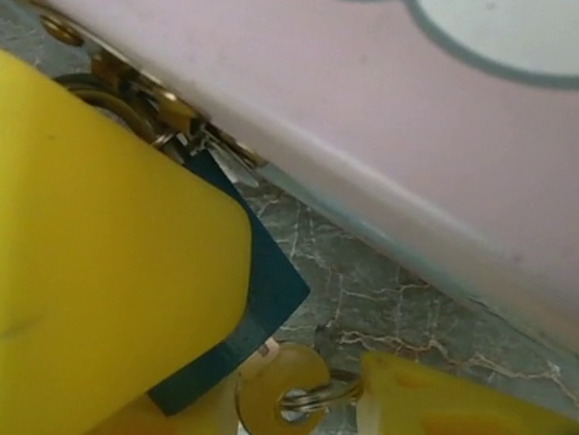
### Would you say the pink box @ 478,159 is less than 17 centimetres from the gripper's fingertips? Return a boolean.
True

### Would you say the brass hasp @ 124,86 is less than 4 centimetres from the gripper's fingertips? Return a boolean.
False

